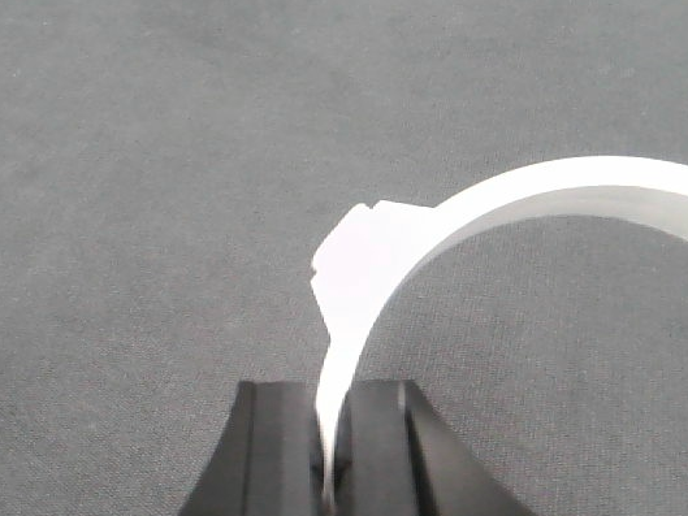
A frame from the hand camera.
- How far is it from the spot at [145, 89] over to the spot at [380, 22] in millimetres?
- around 209 mm
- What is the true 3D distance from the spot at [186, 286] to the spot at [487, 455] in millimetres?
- around 201 mm
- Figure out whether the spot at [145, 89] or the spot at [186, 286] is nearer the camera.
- the spot at [186, 286]
